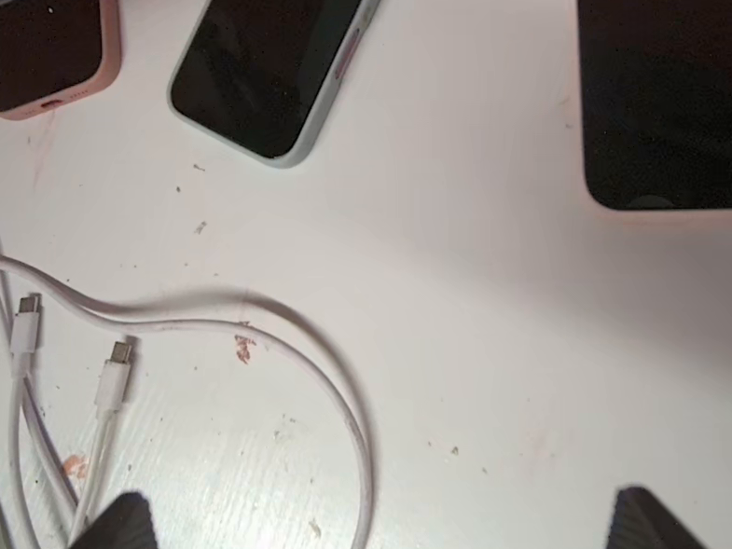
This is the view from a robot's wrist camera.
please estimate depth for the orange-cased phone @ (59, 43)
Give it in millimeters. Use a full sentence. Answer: The camera sees the orange-cased phone @ (59, 43) at a depth of 299 millimeters.
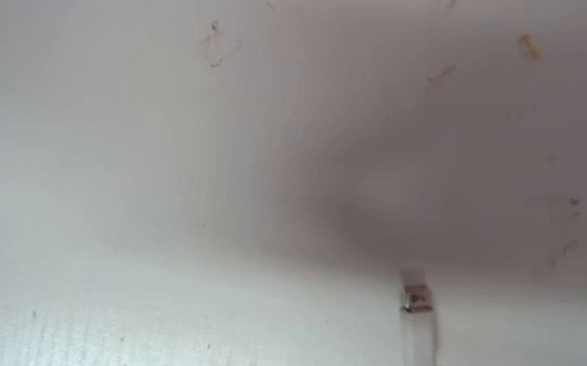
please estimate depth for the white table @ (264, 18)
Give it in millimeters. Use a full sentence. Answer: The camera sees the white table @ (264, 18) at a depth of 160 millimeters.
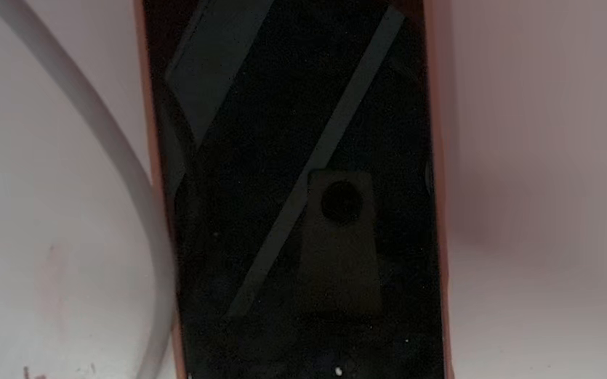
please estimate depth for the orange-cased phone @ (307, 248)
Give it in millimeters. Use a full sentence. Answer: The camera sees the orange-cased phone @ (307, 248) at a depth of 132 millimeters.
